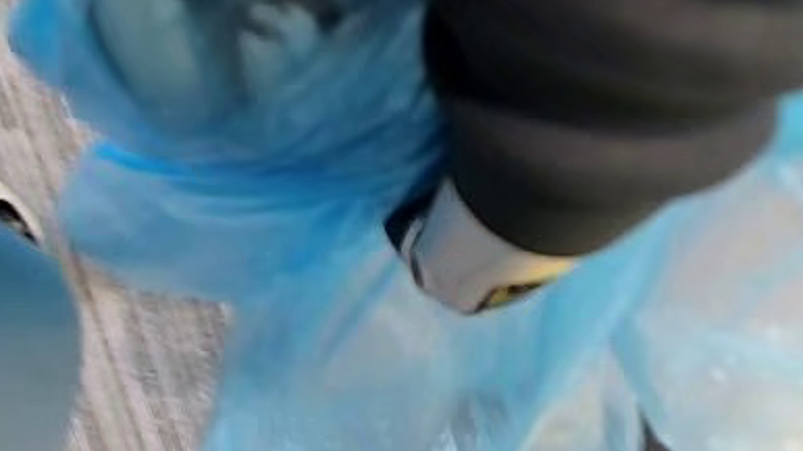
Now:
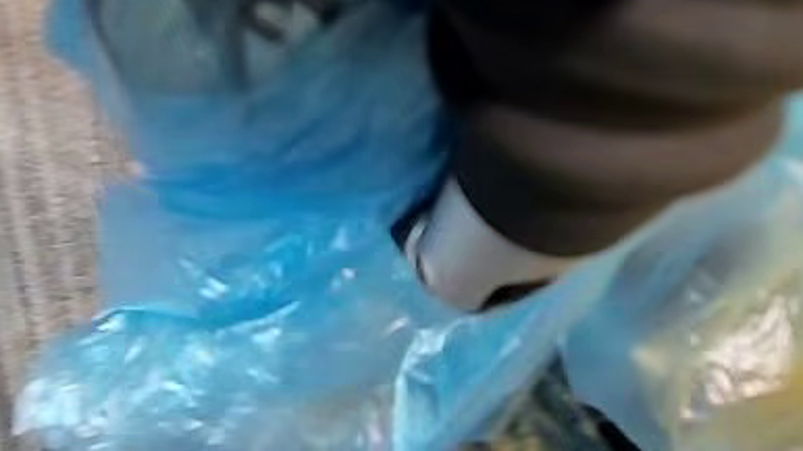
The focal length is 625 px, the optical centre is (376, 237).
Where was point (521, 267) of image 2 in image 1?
on the gripper
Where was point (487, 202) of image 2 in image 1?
on the gripper
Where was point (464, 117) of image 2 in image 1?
on the gripper
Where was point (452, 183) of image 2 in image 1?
on the gripper
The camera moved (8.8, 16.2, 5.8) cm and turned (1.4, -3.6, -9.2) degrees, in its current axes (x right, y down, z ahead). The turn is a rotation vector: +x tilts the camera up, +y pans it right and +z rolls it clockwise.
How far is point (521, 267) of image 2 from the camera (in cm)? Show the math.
Match in image 1: it moves with the camera, so can't triangulate
Depth by eye ≈ 9.0 cm
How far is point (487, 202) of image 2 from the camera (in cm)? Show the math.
Match in image 1: it moves with the camera, so can't triangulate
Depth by eye ≈ 8.2 cm
